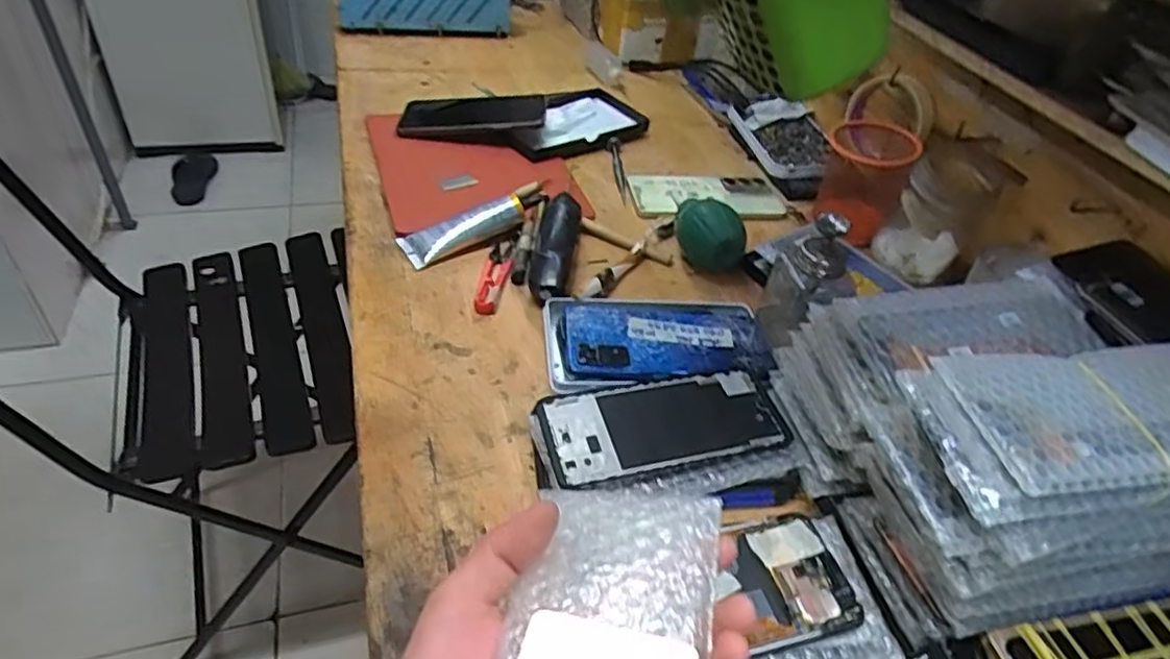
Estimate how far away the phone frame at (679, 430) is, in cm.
46.6
